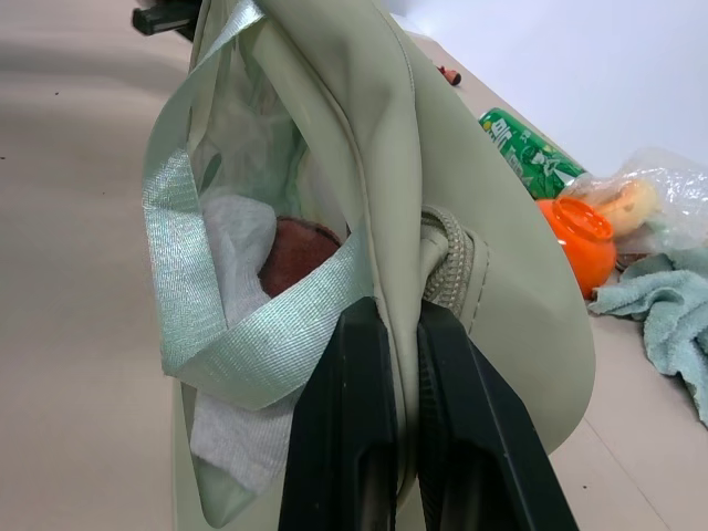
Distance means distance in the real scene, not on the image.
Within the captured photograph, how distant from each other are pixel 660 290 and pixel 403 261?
0.391 metres

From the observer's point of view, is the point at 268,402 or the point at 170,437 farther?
the point at 170,437

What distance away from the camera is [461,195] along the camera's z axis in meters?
0.114

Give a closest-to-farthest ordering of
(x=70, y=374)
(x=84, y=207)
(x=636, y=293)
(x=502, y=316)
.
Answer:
(x=502, y=316)
(x=70, y=374)
(x=84, y=207)
(x=636, y=293)

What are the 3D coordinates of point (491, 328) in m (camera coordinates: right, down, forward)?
(0.033, 0.015, 0.101)

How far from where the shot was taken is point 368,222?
0.310 ft

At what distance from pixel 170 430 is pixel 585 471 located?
229 mm

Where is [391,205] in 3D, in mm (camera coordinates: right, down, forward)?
(9, -12, 91)

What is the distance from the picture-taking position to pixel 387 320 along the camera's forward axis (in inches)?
3.13

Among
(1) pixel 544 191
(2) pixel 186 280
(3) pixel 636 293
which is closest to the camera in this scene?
(2) pixel 186 280

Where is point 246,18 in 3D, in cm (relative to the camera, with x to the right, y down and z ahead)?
(-3.3, -8.0, 14.2)

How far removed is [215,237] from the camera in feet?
0.575

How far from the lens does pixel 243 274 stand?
0.168 meters

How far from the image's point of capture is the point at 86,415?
0.582ft

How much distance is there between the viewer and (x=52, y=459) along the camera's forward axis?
0.533 ft

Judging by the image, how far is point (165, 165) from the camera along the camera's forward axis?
6.69 inches

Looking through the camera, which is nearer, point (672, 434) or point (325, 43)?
point (325, 43)

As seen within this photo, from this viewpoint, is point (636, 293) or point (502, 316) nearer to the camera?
point (502, 316)

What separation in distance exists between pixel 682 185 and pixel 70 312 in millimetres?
498

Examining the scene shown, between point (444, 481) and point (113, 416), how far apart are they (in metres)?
0.165

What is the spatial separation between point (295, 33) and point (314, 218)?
10.2 cm

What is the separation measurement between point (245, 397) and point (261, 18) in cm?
11.3

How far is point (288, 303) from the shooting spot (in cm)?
10.1
